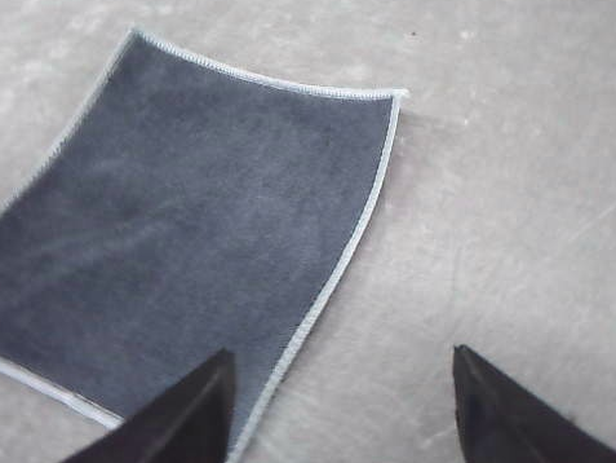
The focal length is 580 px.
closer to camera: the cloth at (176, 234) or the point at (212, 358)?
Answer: Going with the point at (212, 358).
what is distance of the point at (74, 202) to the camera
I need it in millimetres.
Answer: The depth is 387 mm.
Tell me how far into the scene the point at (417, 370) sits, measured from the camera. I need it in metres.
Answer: Around 0.291 m.
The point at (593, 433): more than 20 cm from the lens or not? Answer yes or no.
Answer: Yes
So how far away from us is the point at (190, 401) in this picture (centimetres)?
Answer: Its depth is about 10.0 cm.
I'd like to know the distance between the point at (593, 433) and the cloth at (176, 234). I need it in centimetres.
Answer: Estimated: 25.0 cm.
